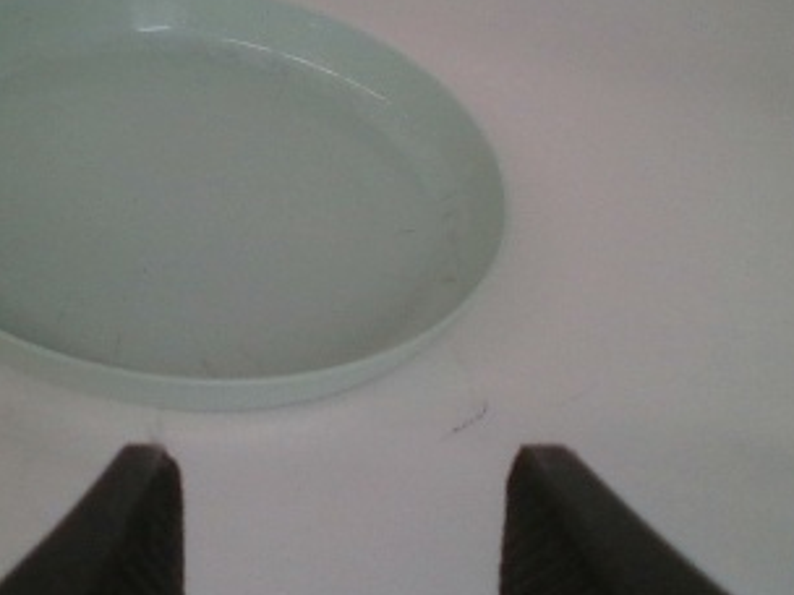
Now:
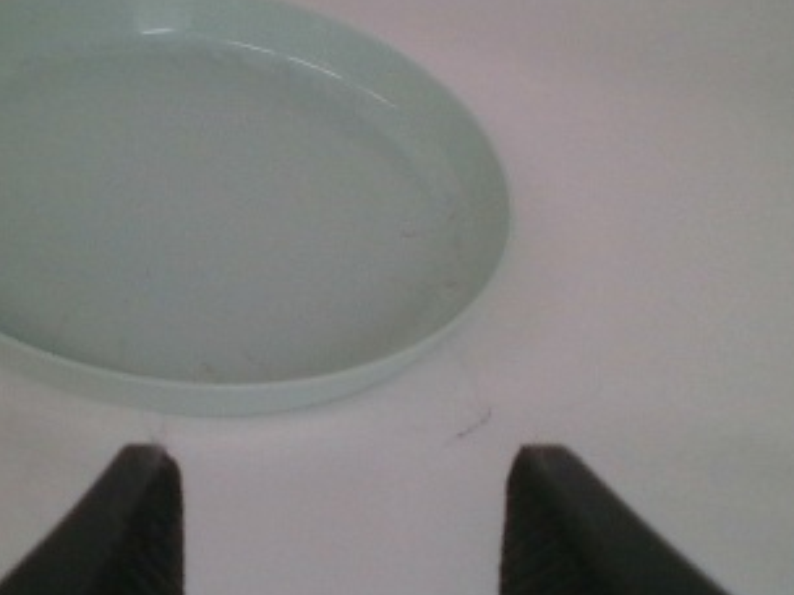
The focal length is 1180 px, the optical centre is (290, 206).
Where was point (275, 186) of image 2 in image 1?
[272, 183]
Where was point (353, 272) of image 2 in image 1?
[350, 269]
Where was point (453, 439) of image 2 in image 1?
[449, 435]
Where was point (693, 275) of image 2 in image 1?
[689, 271]
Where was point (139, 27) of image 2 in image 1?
[136, 24]
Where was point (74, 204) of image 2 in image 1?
[71, 201]
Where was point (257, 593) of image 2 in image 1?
[254, 588]
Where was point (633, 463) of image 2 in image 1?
[629, 458]
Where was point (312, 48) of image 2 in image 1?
[308, 45]
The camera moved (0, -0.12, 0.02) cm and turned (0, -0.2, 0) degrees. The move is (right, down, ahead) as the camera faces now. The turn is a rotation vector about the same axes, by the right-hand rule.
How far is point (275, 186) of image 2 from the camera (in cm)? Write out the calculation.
Same point in image 1: (272, 183)
Lens distortion: small
Corrected for the turn = (272, 183) rotated by (0, 0.2, 0) degrees = (276, 183)
Disparity in y = 183 − 186 = -3 px, too small to triangulate
Depth ≈ 36.0 cm
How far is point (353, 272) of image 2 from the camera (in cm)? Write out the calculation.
Same point in image 1: (350, 269)
Lens distortion: small
Corrected for the turn = (350, 269) rotated by (0, 0.2, 0) degrees = (354, 269)
Disparity in y = 269 − 272 = -3 px, too small to triangulate
Depth ≈ 33.7 cm
